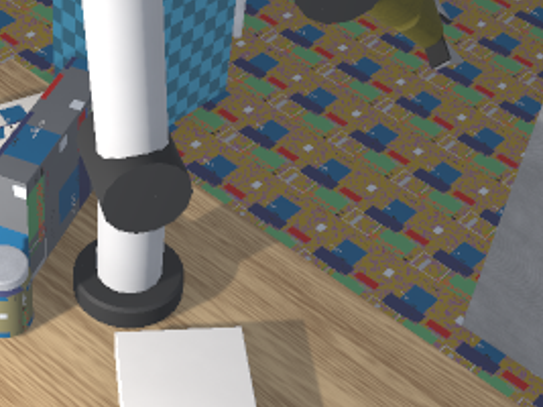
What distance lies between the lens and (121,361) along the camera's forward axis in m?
1.288

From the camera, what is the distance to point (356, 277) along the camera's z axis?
9.055 feet

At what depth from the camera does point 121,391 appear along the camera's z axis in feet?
4.129

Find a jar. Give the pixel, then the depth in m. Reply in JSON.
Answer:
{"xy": [3, 292], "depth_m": 1.281}

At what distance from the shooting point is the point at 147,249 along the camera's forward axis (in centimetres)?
132.1

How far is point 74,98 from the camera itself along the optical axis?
1.408 m

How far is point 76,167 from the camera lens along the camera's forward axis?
4.720ft

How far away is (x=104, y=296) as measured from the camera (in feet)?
4.442
